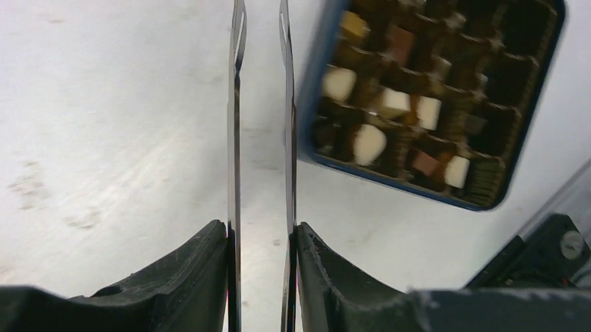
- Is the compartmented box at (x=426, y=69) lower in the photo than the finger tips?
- No.
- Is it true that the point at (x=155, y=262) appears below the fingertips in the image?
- Yes.
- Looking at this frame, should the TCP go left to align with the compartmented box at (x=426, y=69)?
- No.
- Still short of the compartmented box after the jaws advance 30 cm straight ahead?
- No.
